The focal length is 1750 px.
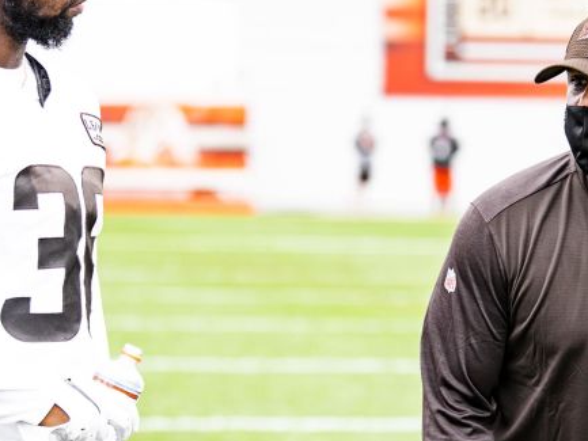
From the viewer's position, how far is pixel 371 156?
122ft

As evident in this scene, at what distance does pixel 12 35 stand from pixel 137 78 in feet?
110

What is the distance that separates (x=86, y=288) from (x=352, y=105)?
1377 inches

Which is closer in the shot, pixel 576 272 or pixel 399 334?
pixel 576 272

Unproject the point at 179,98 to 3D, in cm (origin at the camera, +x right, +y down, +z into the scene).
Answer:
(-223, -239, 3456)

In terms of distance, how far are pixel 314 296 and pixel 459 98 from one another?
66.9ft

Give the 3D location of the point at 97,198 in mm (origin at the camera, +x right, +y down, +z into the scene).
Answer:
(-362, -40, 3241)

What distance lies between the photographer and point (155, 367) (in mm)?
13330

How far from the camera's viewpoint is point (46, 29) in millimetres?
3129

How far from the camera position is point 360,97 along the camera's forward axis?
125 feet

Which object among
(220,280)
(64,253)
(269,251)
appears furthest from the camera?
(269,251)

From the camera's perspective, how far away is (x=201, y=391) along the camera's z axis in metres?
12.3

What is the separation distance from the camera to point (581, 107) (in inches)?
139

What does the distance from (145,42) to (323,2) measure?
4012 mm

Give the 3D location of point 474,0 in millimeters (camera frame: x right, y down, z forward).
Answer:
(3846, -4677, 37380)

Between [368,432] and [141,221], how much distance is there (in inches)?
720

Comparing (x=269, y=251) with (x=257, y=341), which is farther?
(x=269, y=251)

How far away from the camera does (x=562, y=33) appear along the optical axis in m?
37.4

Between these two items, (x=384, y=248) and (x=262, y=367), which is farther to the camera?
(x=384, y=248)

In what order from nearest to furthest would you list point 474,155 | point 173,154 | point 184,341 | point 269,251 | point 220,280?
point 184,341
point 220,280
point 269,251
point 173,154
point 474,155

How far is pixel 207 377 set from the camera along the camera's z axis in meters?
12.9

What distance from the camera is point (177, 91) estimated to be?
36953mm

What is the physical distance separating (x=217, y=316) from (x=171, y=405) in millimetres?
4731
